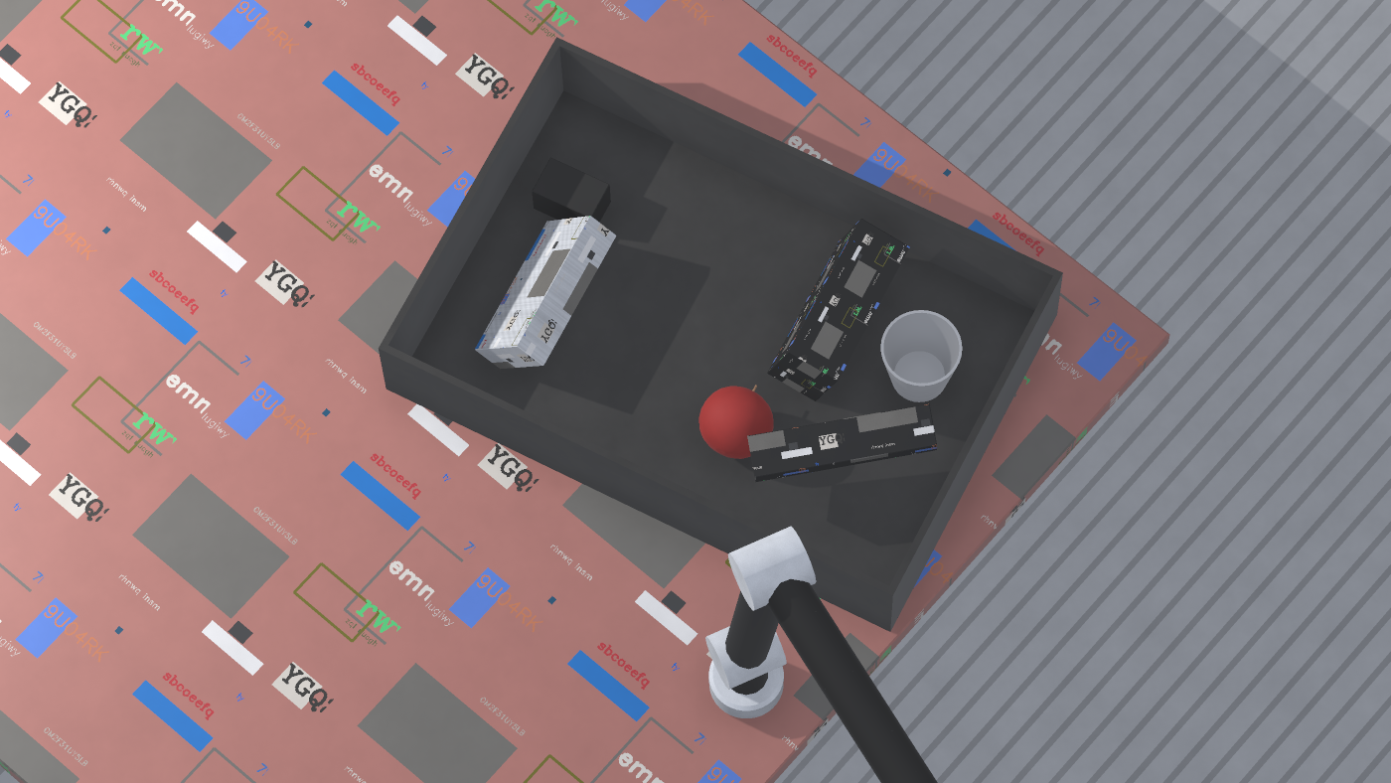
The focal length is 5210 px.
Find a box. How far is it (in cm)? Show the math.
Position in the image: (545, 292)
Opposite edges: (502, 368), (588, 216)
Span in pixels = √((588 - 502)² + (368 - 216)²) = 175 px
Real span ≈ 18.5 cm
Distance = focal length × real span / span in pixels = 5210 × 18.5 / 175 = 550.8 cm
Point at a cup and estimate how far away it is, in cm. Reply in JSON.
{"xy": [920, 354], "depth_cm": 554.7}
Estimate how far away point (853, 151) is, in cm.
563.9
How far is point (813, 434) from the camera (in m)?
5.412
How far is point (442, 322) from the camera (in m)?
5.572
